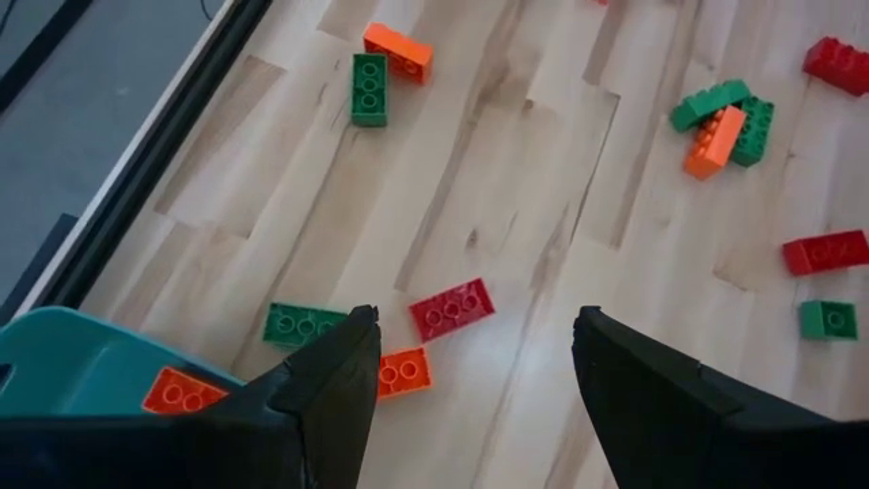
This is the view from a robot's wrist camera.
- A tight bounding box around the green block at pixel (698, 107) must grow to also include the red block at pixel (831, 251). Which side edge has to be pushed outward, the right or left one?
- Right.
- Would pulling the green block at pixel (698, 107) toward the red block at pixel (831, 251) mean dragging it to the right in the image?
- Yes.
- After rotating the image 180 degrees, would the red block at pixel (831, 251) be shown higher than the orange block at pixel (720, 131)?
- Yes.
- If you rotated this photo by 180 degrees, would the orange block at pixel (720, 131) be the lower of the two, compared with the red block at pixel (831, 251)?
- Yes.
